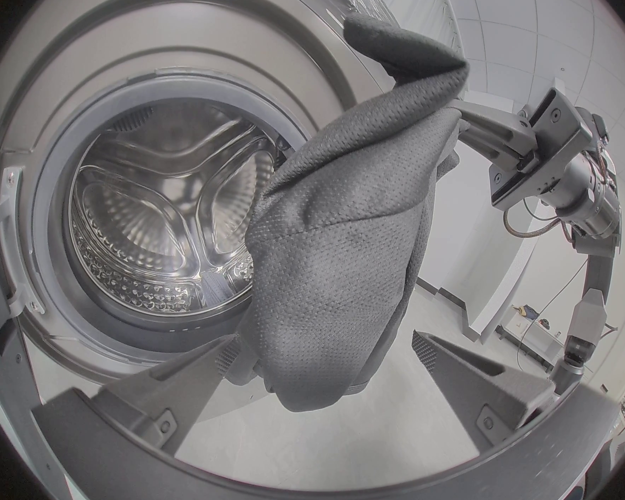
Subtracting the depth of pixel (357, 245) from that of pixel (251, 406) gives 34.5 centimeters.
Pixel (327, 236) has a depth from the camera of 6.3 centimeters.
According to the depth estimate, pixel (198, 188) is 36.2 centimeters from the camera.
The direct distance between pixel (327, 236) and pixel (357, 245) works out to 1.1 centimeters.
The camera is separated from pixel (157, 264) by 38.7 centimeters.
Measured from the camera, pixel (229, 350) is 8.8 centimeters away.
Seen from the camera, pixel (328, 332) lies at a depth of 6.9 centimeters.
